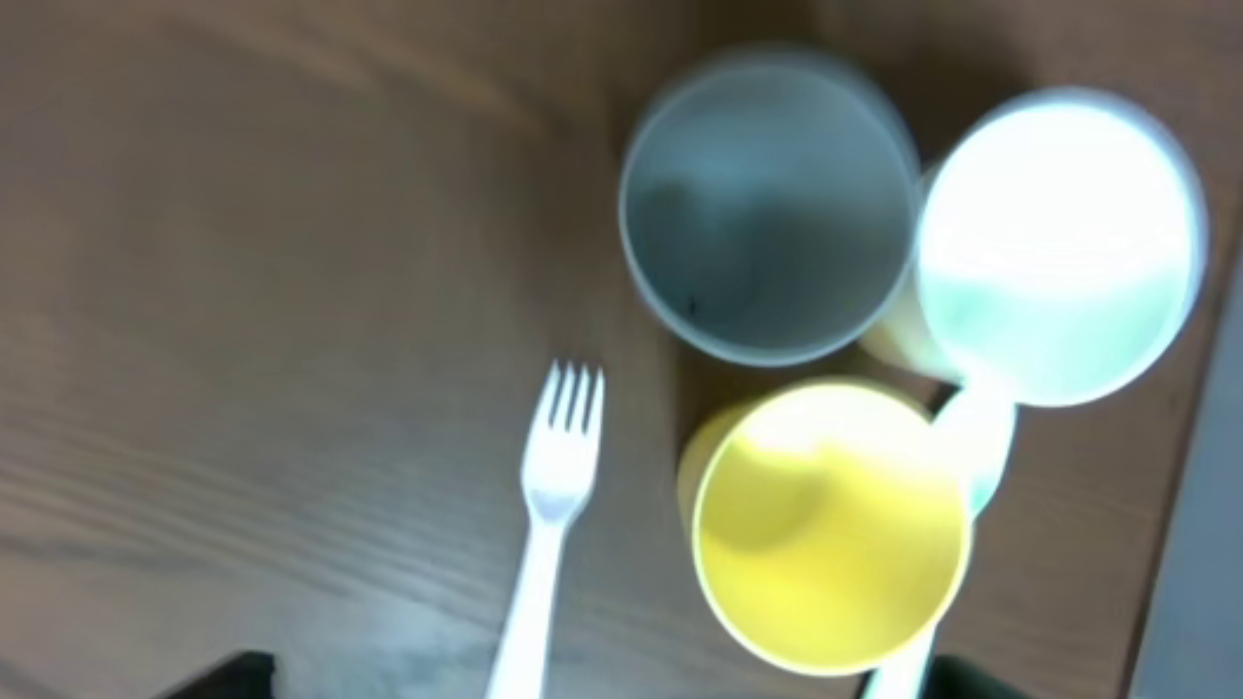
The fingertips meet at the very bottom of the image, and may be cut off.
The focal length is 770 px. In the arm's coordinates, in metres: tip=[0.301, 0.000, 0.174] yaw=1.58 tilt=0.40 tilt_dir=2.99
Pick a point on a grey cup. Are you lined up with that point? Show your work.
Grey cup: at (766, 191)
Going straight down, the gripper lands at: (550, 488)
Offset right in the picture ≈ 0.071 m
Offset up in the picture ≈ 0.103 m
Picture right, in the arm's axes = (cos(yaw), sin(yaw)) = (cos(1.58), sin(1.58)) = (-0.009, 1.000)
Picture up, in the arm's axes = (-sin(yaw), cos(yaw)) = (-1.000, -0.009)
Move = offset right × picture right + offset up × picture up = 0.071 × (-0.009, 1.000) + 0.103 × (-1.000, -0.009) = (-0.104, 0.070) m
Target = tip + move = (0.301, 0.000) + (-0.104, 0.070) = (0.197, 0.070) m
Length of the move = √((-0.104)² + 0.070²) = 0.125 m
Lined up (within 0.02 m)? 0.125 ≥ 0.02, so no
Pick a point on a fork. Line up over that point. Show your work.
Fork: at (559, 471)
Going straight down, the gripper lands at: (550, 488)
Offset right in the picture ≈ 0.003 m
Offset up in the picture ≈ 0.006 m
Picture right, in the arm's axes = (cos(yaw), sin(yaw)) = (cos(1.58), sin(1.58)) = (-0.009, 1.000)
Picture up, in the arm's axes = (-sin(yaw), cos(yaw)) = (-1.000, -0.009)
Move = offset right × picture right + offset up × picture up = 0.003 × (-0.009, 1.000) + 0.006 × (-1.000, -0.009) = (-0.006, 0.003) m
Target = tip + move = (0.301, 0.000) + (-0.006, 0.003) = (0.295, 0.003) m
Length of the move = √((-0.006)² + 0.003²) = 0.007 m
Lined up to begin with (within 0.02 m)? 0.007 < 0.02, so yes
